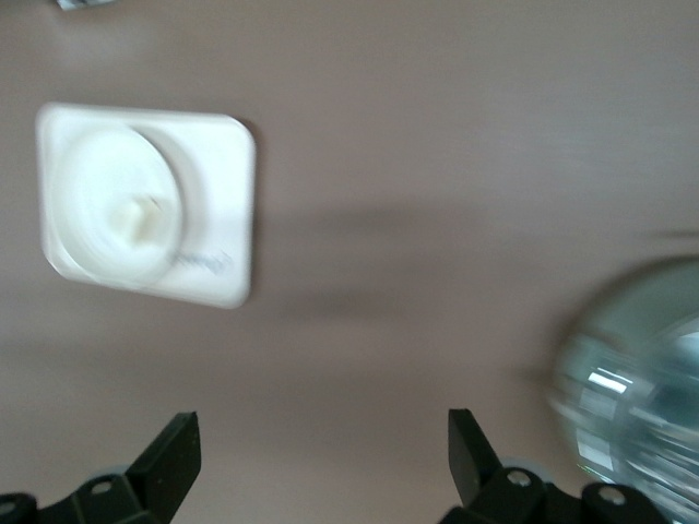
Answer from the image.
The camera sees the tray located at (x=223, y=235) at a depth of 51 cm.
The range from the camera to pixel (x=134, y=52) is 50 cm.
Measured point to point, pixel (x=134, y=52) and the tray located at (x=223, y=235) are 24 cm apart.
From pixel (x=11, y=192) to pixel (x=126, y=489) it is 66 cm.
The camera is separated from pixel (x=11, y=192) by 59 cm.
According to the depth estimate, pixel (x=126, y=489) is 10 cm from the camera.
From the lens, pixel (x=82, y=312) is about 60 cm away.
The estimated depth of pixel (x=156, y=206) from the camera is 52 cm.
